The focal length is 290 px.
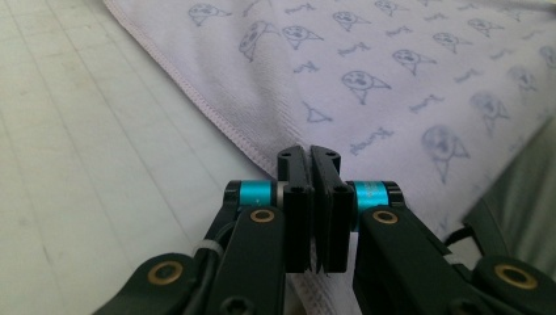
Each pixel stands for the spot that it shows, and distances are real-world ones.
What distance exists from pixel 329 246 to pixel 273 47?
122 mm

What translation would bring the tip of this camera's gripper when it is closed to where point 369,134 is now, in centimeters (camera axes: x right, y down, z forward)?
(3.6, -1.9, 2.9)

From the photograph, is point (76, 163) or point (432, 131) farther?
point (432, 131)

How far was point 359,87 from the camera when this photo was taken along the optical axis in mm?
171

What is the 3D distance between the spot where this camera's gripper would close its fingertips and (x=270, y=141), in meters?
0.020

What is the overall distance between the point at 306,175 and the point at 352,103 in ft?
0.291

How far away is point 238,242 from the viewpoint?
60 mm

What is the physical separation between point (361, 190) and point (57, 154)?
0.121m

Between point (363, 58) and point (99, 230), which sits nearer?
point (99, 230)

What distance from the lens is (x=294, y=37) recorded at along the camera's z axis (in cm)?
19.1

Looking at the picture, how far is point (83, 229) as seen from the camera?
0.101 meters

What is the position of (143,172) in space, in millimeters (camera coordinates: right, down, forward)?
(-56, 6, 118)

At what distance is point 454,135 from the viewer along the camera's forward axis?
6.21 inches

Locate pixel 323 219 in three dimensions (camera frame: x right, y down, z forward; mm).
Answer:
(13, 18, 80)

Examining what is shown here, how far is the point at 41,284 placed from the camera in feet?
0.292

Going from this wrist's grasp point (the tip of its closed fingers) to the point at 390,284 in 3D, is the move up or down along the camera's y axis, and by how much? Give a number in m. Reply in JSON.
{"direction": "down", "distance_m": 0.018}

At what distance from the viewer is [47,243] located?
0.096 m

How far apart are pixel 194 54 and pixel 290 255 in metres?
0.132

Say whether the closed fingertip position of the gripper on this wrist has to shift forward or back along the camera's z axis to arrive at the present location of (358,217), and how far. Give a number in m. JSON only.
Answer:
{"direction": "back", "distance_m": 0.035}

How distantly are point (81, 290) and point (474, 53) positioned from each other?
28.0 centimetres

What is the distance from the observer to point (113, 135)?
0.127 m

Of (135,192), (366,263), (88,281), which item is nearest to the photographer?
(366,263)

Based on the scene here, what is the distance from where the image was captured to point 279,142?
11.8 centimetres

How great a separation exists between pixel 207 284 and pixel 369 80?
15.8cm

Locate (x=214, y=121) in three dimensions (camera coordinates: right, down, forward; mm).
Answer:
(-29, -16, 129)

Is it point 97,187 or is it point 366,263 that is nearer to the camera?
point 366,263

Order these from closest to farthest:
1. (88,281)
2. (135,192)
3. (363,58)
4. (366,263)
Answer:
(366,263) → (88,281) → (135,192) → (363,58)
